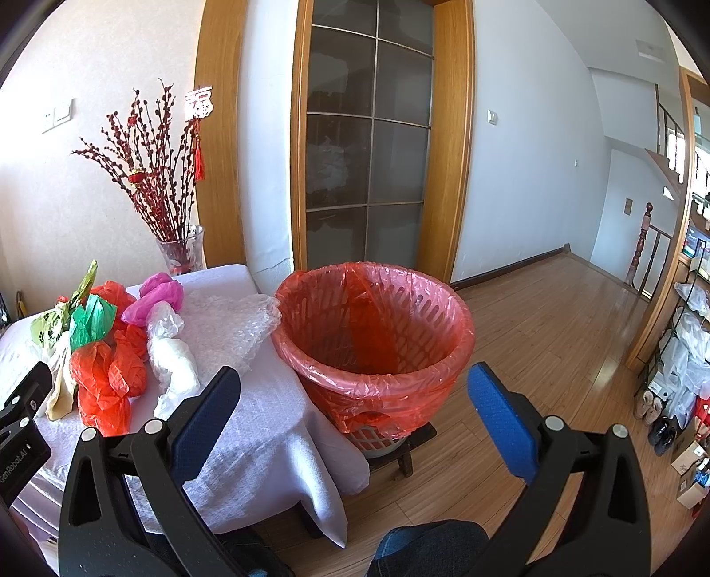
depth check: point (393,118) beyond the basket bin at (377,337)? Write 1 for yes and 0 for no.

1

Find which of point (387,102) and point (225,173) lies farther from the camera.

point (387,102)

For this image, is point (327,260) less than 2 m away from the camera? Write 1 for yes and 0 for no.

1

